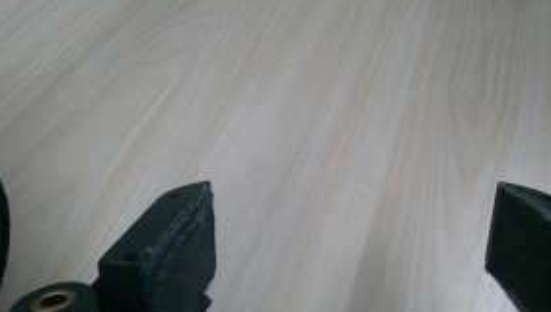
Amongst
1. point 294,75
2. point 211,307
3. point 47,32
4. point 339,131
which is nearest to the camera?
point 211,307

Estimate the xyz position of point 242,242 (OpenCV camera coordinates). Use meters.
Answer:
(-0.013, 0.036, 0.174)

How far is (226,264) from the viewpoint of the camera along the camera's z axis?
0.168m

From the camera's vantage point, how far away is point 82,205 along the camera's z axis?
0.627 feet

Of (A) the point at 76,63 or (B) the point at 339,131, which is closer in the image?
(B) the point at 339,131

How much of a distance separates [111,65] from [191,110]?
0.203 ft

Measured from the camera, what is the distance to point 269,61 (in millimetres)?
245

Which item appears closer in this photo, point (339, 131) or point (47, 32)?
point (339, 131)

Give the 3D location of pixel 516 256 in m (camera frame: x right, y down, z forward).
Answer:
(0.052, 0.022, 0.086)

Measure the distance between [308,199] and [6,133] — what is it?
0.505ft

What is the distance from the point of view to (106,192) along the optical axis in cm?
19.5

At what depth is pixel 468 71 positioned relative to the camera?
231 millimetres

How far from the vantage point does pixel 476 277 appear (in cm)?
15.6

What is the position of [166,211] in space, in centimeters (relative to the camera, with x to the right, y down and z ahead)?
(-2.2, 1.1, 8.7)

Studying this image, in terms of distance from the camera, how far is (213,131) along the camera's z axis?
214 millimetres

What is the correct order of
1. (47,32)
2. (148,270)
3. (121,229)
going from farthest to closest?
(47,32)
(121,229)
(148,270)

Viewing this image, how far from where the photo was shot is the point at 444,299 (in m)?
0.152

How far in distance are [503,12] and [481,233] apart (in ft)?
0.552

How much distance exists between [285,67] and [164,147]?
81 mm

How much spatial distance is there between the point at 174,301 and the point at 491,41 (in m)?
0.244

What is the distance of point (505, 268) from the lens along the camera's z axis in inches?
3.55

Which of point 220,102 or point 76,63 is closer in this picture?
point 220,102
